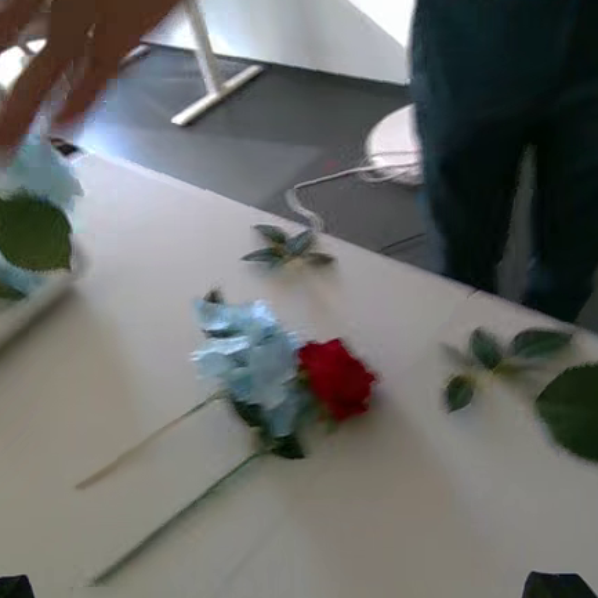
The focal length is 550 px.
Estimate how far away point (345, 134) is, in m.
2.330
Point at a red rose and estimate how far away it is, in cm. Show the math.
Position in the image: (333, 374)
Endpoints: (308, 342), (365, 410)
Size in pixels = √((365 − 308)² + (410 − 342)²) = 89 px
True size ≈ 9.0 cm
Distance = focal length × true size / size in pixels = 550 × 9.0 / 89 = 55.6 cm
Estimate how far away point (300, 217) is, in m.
2.047
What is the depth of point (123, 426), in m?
0.631
